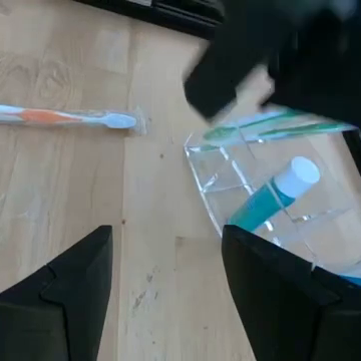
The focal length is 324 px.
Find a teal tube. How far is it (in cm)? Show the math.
Position in the image: (270, 200)
Opposite edges: (262, 184), (283, 208)
Apparent size = sqrt((283 - 262)^2 + (208 - 184)^2) = 32 px
True size: about 2.3 cm
Distance from the camera = focal length * true size / apparent size = 324 * 2.3 / 32 = 23.3 cm
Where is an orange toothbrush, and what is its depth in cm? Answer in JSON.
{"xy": [30, 114], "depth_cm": 28.9}
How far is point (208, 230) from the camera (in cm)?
28.7
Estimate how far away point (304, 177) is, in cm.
21.9
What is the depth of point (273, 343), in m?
0.074
